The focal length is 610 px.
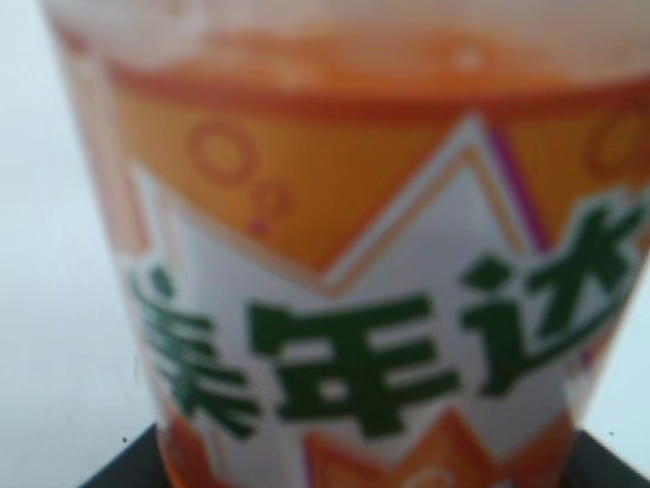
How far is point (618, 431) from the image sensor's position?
18.7cm

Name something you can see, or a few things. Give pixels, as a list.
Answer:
- label (371, 276)

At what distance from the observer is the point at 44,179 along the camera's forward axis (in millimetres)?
291

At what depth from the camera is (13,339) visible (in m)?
0.22

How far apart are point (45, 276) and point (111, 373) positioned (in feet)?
0.20

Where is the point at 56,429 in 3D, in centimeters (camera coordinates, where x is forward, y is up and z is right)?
(19.0, -5.6, -8.1)

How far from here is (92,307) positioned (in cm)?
22.9

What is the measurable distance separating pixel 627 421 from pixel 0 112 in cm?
33.4

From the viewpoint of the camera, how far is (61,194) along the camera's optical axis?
0.28 meters

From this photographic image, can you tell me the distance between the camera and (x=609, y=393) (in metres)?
0.20

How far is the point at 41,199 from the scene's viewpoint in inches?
10.98

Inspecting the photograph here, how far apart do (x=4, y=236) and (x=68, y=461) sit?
0.387ft

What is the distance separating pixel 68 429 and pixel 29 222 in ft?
0.37

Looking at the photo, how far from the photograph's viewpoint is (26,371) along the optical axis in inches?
8.15

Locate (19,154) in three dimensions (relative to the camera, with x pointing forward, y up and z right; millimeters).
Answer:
(308, 44, -150)
